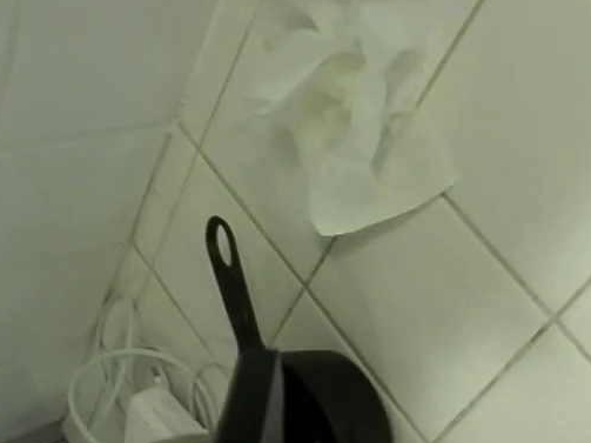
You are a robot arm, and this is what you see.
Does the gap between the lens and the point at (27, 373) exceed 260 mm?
Yes
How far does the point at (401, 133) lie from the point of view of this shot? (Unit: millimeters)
384 mm or so.
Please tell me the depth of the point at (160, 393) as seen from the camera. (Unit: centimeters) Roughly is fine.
About 58 cm.
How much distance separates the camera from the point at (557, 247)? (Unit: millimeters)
About 341 mm.
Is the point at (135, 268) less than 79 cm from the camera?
Yes
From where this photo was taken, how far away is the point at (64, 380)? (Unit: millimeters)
About 689 mm from the camera.
